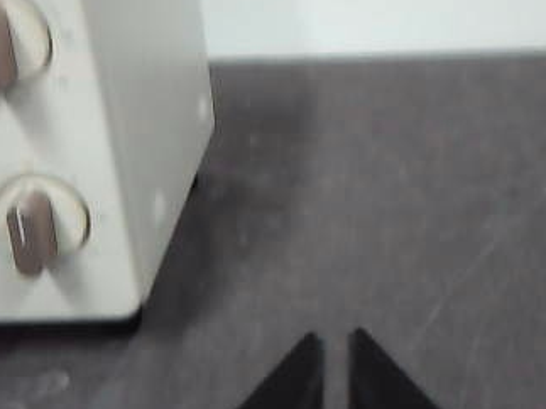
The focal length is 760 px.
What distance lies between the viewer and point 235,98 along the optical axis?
63.1 cm

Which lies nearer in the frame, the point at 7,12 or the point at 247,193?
the point at 7,12

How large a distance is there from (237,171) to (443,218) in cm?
14.7

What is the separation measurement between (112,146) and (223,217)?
0.550 ft

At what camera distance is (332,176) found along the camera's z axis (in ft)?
1.629

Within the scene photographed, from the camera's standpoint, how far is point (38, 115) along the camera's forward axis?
0.947 feet

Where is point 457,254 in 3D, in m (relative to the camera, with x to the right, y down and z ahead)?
(0.100, 0.027, 0.407)

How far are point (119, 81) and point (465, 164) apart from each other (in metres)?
0.272

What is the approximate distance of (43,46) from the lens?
274 mm

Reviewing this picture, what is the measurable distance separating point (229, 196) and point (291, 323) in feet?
0.451

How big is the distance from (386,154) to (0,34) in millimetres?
306

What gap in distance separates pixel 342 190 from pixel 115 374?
19.4cm

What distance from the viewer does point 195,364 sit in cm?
34.5

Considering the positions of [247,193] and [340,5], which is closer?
[247,193]

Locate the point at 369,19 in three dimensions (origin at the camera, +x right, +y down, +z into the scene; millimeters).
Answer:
(89, -171, 691)

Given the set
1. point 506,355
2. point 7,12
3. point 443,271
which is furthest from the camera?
point 443,271

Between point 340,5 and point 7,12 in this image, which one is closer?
point 7,12

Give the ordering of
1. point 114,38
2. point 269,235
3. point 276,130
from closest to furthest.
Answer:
point 114,38
point 269,235
point 276,130

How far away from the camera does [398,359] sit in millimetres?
337

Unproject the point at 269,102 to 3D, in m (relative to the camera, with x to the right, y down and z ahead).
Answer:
(-0.003, -0.084, 0.619)

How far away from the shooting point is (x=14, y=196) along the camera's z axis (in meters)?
0.306

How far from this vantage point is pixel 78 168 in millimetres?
299

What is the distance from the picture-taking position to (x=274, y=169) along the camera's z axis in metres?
0.509
